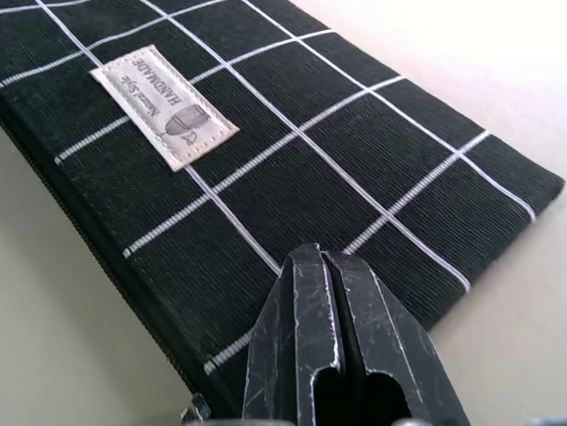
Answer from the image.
- What's the distance to the spot at pixel (484, 248) from the camera position?
1: 18.3 centimetres
2: 10.7 centimetres
- 2
- Camera distance of the spot at pixel (251, 377)?
1: 6.1 centimetres
2: 13.0 centimetres
3: 2.9 centimetres
- 1
- I want to know how far the spot at pixel (52, 352) is from the camera.
1: 10.8 centimetres
2: 16.8 centimetres
- 1
- How far is the spot at pixel (414, 124) from me, looking through this camera?
1: 6.0 centimetres
2: 1.3 centimetres
3: 12.9 centimetres
4: 2.7 centimetres
- 3
